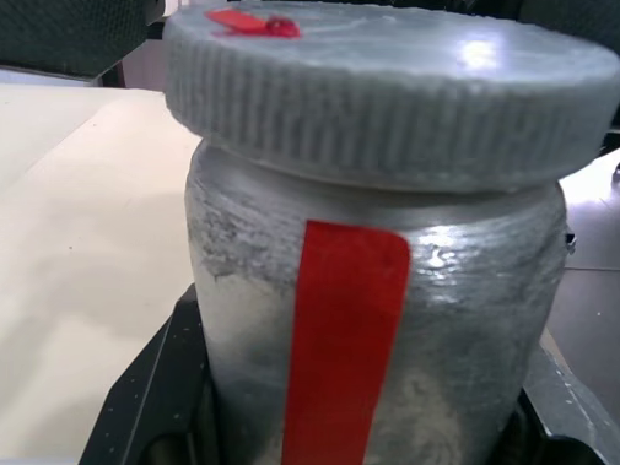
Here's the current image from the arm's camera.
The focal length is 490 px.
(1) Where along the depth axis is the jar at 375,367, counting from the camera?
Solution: ~5.3 centimeters
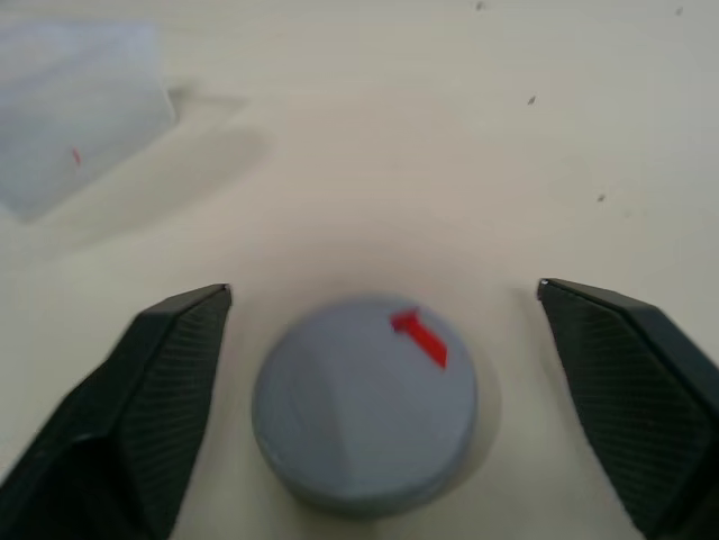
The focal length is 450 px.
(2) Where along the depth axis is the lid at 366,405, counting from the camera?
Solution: ~7.9 centimeters
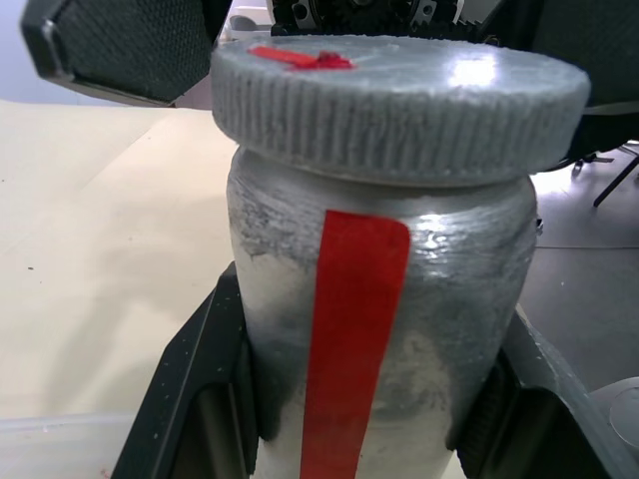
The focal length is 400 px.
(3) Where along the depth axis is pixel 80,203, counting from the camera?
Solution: ~31.5 centimeters
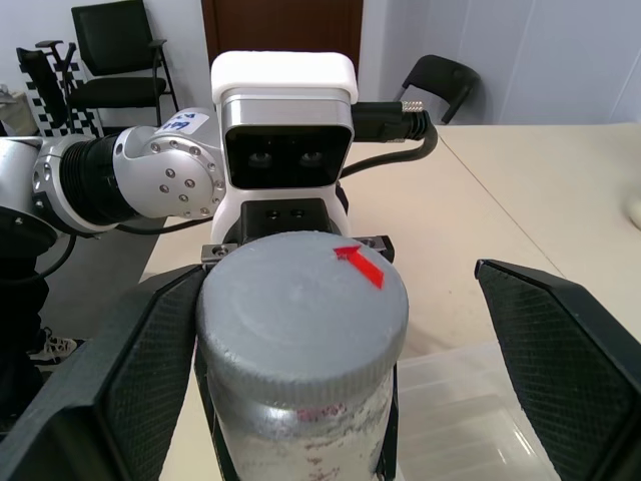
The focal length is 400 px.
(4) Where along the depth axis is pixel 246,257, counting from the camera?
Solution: ~9.6 centimeters
